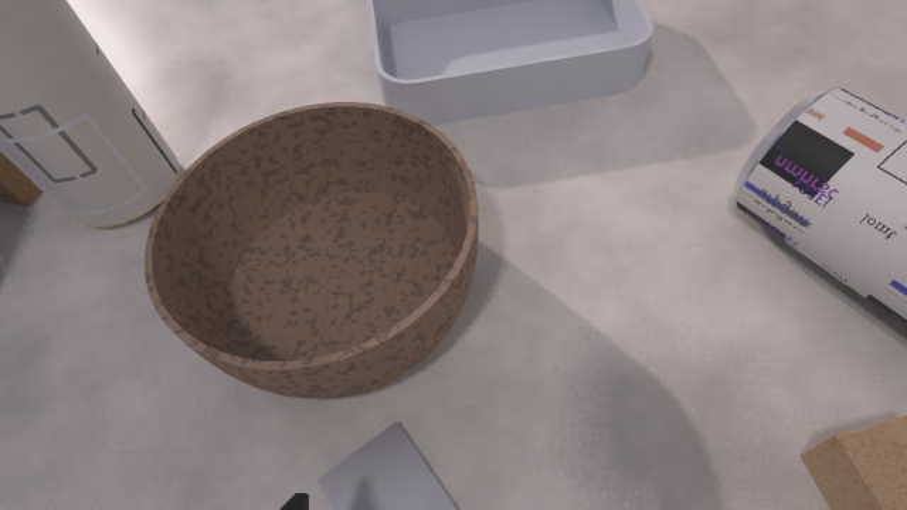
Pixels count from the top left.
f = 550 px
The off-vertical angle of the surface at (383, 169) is 14°.
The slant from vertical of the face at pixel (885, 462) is 90°.
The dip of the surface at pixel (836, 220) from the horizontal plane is 70°.
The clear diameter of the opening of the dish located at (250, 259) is 4.2 inches.
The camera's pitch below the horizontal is 55°.
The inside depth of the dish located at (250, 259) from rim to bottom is 1.7 inches.
